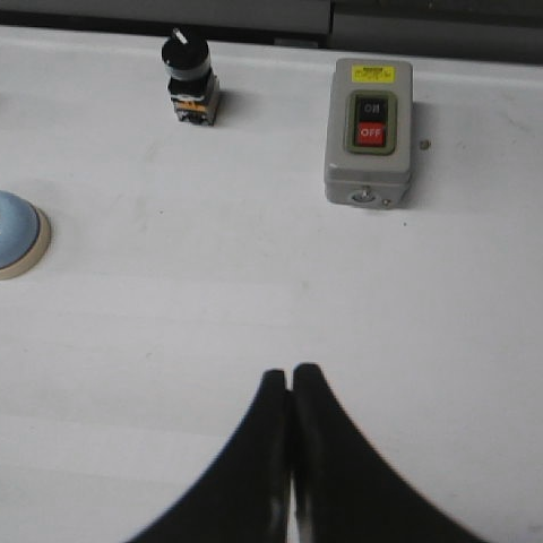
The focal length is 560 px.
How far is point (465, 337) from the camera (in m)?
0.375
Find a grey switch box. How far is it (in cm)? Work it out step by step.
Pixel: (367, 174)
Opposite edges: (367, 207), (369, 59)
Size in the image = sqrt((369 - 367)^2 + (207 - 59)^2) = 148 px
Actual size: about 10.8 cm
Distance = focal length * actual size / size in the image = 560 * 10.8 / 148 = 40.9 cm
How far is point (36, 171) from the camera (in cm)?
43.6
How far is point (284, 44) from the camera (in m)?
0.489
